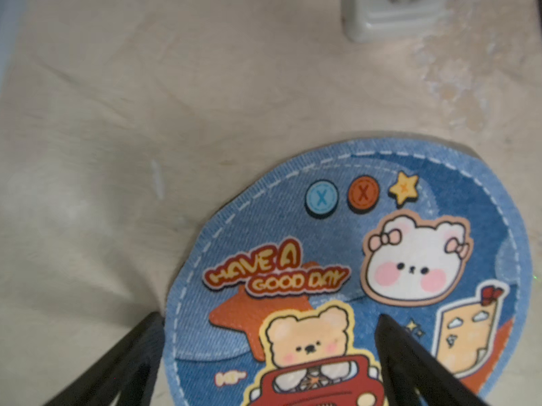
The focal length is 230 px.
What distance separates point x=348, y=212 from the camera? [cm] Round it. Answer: 8 centimetres.
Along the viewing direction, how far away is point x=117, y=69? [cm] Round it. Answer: 7 centimetres.
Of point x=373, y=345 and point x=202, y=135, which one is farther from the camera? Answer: Point x=373, y=345.
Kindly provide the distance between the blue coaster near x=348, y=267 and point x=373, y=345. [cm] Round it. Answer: 4 centimetres.
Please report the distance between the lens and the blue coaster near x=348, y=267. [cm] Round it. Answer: 9 centimetres.
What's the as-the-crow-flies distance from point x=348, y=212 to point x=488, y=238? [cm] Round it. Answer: 7 centimetres.
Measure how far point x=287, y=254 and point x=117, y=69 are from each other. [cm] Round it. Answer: 8 centimetres.
